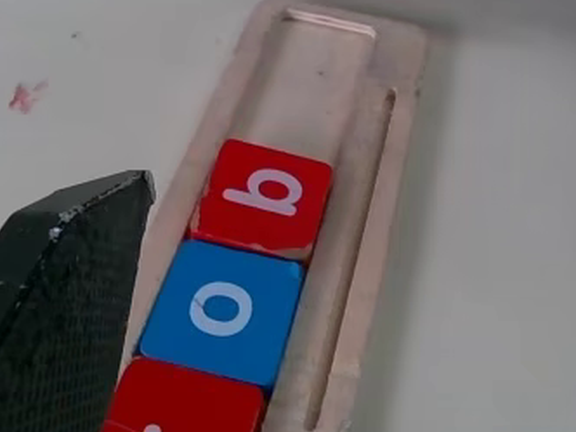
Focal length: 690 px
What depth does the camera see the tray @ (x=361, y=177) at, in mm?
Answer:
Roughly 187 millimetres
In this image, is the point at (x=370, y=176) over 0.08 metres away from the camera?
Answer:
Yes
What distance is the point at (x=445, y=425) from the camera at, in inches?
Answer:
Roughly 6 inches
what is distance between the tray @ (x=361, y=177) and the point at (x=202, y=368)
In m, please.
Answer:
Roughly 0.07 metres
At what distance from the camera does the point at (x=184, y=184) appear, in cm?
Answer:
Roughly 18 centimetres
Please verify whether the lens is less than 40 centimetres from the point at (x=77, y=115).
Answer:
Yes
